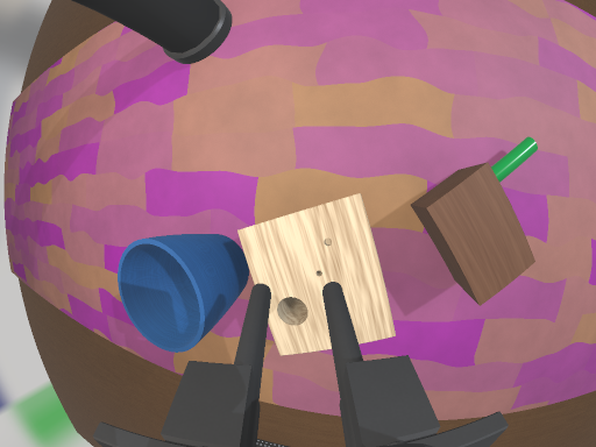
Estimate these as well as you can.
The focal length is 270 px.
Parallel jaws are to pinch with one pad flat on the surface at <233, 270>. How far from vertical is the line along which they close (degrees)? approximately 83°
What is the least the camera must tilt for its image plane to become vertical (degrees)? approximately 75°
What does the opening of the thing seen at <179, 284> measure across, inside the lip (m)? approximately 0.084 m
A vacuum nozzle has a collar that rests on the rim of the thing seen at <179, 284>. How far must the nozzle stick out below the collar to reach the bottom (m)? approximately 0.094 m
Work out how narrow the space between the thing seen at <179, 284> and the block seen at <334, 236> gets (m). approximately 0.024 m
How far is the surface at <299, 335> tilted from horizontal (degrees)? approximately 0°
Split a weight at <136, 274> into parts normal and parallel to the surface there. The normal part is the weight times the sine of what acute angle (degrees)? approximately 4°
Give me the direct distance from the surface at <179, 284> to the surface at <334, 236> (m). approximately 0.173 m
